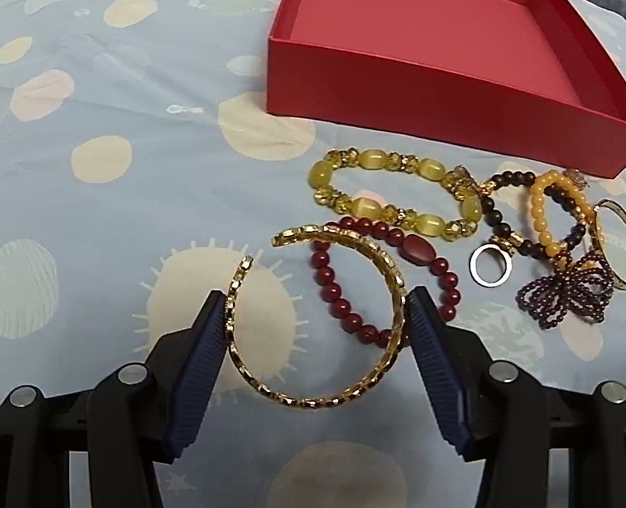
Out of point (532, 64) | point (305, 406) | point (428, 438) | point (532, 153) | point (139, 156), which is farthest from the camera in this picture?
point (532, 64)

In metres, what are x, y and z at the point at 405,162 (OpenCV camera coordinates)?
(0.047, -0.046, 0.194)

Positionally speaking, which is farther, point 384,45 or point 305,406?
point 384,45

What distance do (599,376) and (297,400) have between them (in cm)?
15.3

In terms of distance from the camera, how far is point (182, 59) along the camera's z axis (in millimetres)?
218

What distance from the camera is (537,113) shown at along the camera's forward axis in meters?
0.178

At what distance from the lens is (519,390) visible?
7.1 cm

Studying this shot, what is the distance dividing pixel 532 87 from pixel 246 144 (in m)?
0.219

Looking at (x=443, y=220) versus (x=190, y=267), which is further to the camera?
(x=443, y=220)

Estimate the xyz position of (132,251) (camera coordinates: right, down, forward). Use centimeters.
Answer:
(-7.9, 0.1, 16.1)

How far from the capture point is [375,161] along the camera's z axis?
19.3cm

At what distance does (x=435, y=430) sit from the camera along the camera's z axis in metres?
0.143

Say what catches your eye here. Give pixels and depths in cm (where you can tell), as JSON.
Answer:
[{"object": "planet-print cloth", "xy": [57, 135], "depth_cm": 18.2}, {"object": "red bead bracelet", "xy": [380, 282]}, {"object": "gold cuff bracelet", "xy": [315, 322]}]

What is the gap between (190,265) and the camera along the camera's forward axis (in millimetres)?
163

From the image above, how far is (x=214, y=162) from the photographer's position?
0.186m

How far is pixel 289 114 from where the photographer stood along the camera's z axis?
0.664ft

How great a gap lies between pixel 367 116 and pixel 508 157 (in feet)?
0.297

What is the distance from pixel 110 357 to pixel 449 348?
125mm
